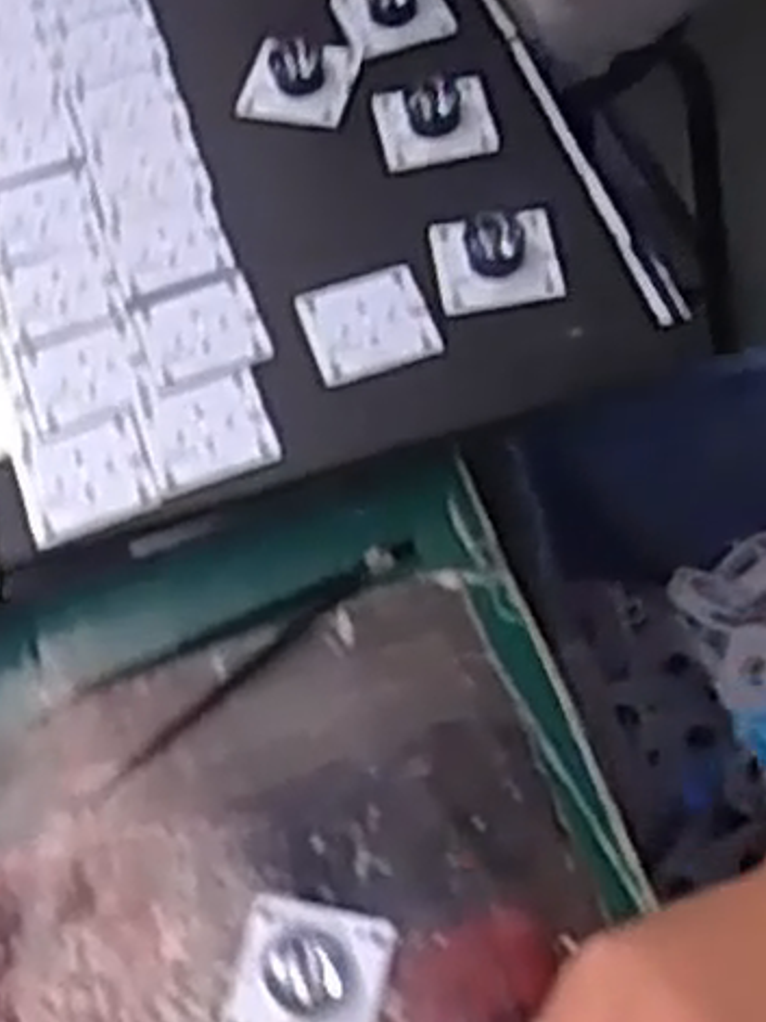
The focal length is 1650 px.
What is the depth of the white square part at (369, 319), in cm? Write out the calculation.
Edge pixels: (307, 345), (429, 305)
Physical span ≈ 4.7 cm
Span in pixels = sqrt((429 - 307)^2 + (345 - 305)^2) = 128 px
Distance from the camera = focal length * physical span / span in pixels = 1650 * 4.7 / 128 = 60.6 cm
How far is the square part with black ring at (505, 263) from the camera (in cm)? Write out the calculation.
Edge pixels: (434, 273), (557, 250)
Physical span ≈ 4.6 cm
Span in pixels = sqrt((557 - 434)^2 + (273 - 250)^2) = 125 px
Distance from the camera = focal length * physical span / span in pixels = 1650 * 4.6 / 125 = 60.7 cm
